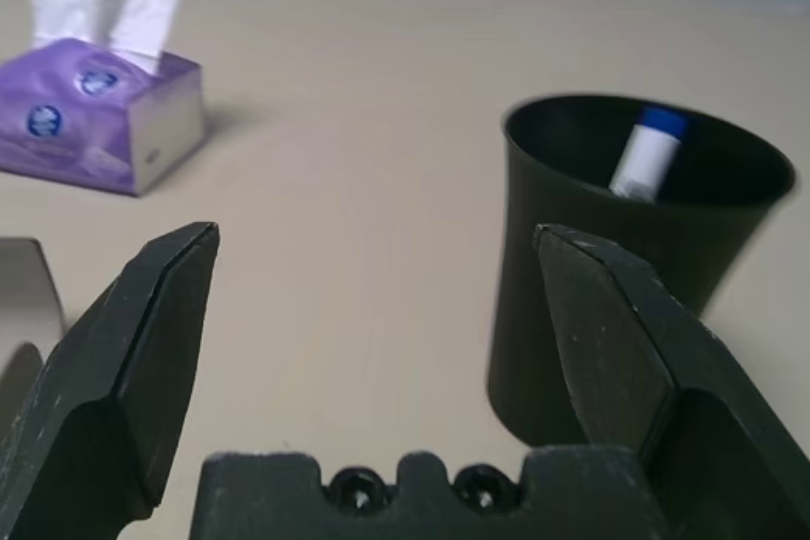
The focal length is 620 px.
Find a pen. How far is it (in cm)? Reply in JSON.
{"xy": [640, 149], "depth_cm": 21.5}
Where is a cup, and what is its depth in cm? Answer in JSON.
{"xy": [663, 236], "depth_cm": 16.6}
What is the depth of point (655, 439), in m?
0.08
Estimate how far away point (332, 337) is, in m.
0.28
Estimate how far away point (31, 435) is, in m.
0.07
